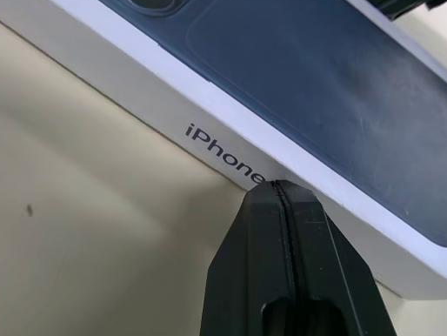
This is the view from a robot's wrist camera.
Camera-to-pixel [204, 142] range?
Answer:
The camera is separated from pixel [204, 142] by 0.10 m.
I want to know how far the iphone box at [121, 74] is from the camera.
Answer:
The depth of the iphone box at [121, 74] is 0.09 m.
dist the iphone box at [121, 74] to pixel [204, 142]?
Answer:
The segment joining the iphone box at [121, 74] and pixel [204, 142] has a length of 0.03 m.
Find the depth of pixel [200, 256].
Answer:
Pixel [200, 256] is at a depth of 0.10 m.
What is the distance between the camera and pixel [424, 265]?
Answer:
Seen from the camera, pixel [424, 265] lies at a depth of 0.09 m.
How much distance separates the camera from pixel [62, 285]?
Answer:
The camera sees pixel [62, 285] at a depth of 0.08 m.
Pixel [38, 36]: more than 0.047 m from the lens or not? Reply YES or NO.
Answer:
YES.
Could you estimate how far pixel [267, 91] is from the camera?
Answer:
In camera coordinates, pixel [267, 91] has a depth of 0.10 m.
